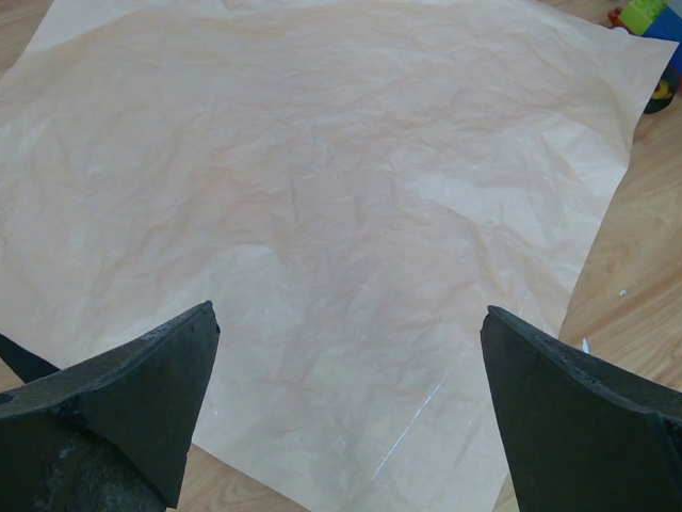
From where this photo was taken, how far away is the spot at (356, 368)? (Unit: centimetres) roughly 35.0 cm
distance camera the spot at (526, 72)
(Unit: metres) roughly 0.459 m
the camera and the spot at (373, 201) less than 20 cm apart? no
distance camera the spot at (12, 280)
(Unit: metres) roughly 0.357 m
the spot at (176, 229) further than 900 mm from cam no
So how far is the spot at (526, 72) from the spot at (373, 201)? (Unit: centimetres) roughly 21.9 cm
